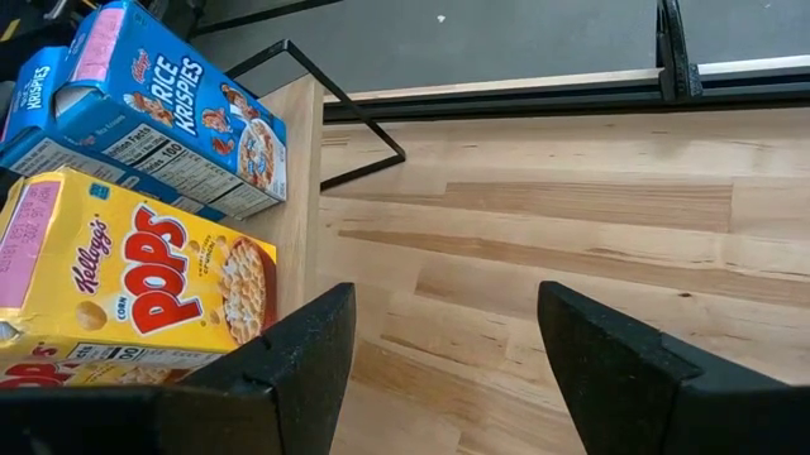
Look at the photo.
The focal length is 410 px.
How far forward until the jaws are level with the yellow cereal box at (139, 285)? A rough figure will do. Don't use digits.
Seven centimetres
Does the yellow cereal box at (139, 285) appear on the left or right relative to the tool tip?
Left
